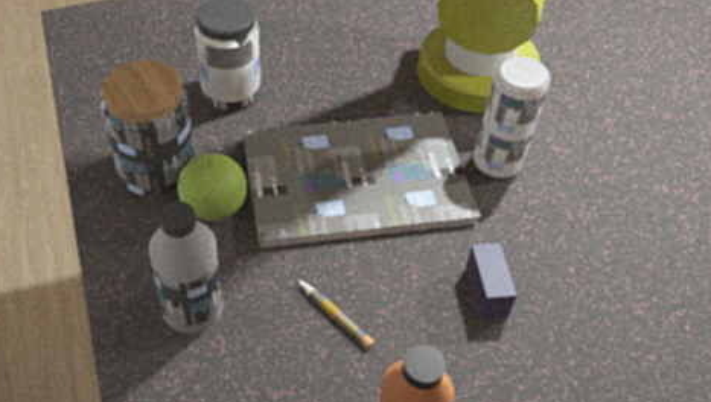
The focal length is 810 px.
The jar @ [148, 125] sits 78.1 centimetres from the camera.
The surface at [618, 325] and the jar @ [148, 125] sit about 49.3 centimetres from each other.
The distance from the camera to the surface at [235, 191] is 81.4 centimetres.
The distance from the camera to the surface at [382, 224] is 84.3 centimetres.
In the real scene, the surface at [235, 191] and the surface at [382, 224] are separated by 15.7 centimetres, point to point.
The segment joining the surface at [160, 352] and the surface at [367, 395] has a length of 19.7 centimetres.
